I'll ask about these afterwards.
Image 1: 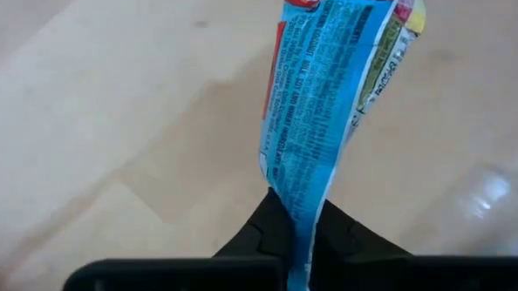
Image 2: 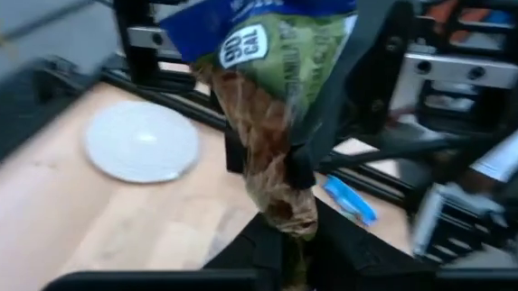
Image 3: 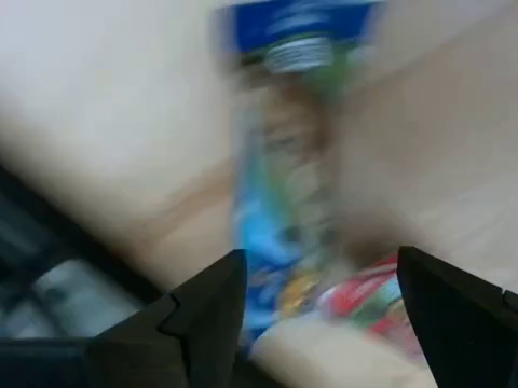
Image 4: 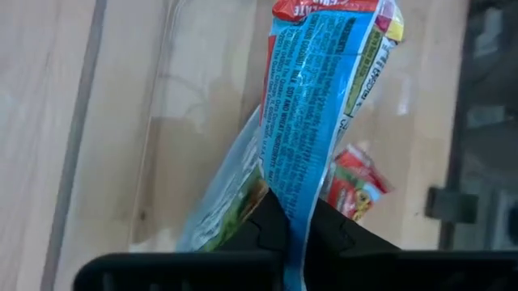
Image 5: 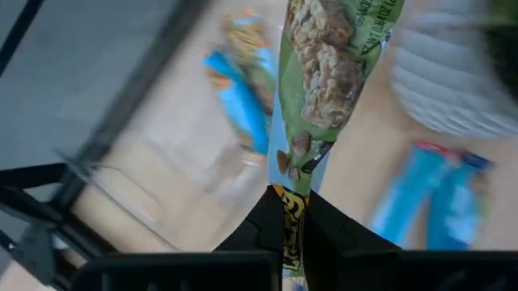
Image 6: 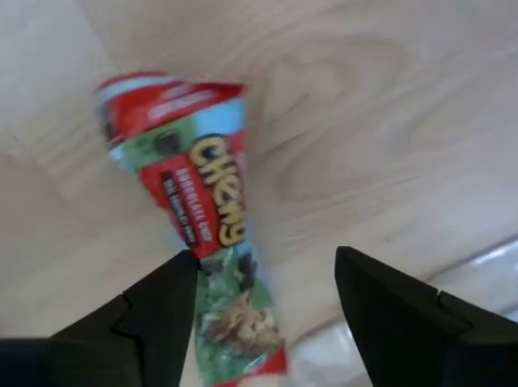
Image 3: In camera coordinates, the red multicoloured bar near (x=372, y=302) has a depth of 129 millimeters.
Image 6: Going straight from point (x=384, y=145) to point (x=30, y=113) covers 118 millimeters.
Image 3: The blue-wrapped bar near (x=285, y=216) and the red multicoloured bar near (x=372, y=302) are 52 millimeters apart.
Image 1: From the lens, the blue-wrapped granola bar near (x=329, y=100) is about 72 millimeters away.
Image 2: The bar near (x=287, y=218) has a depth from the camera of 78 millimeters.
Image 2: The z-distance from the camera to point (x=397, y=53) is 116 millimeters.
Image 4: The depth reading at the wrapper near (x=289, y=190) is 78 millimeters.
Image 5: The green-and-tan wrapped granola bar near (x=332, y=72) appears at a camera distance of 65 millimeters.
